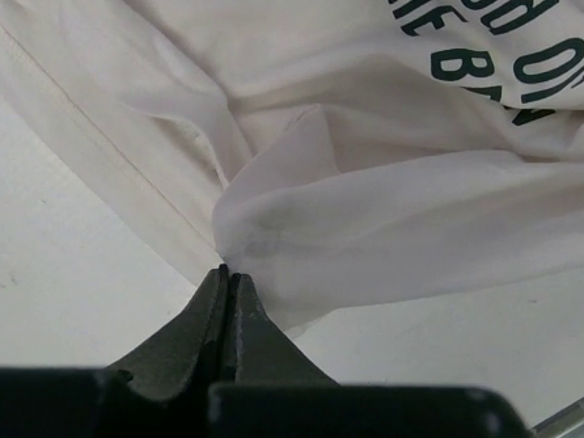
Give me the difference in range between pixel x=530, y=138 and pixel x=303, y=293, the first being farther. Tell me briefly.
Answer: Roughly 5.8 cm.
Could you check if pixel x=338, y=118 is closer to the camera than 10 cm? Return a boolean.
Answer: false
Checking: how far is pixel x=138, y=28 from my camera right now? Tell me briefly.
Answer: About 23.1 cm from the camera.
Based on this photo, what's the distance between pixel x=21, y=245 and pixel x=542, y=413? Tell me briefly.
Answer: It comes to 32.3 cm.
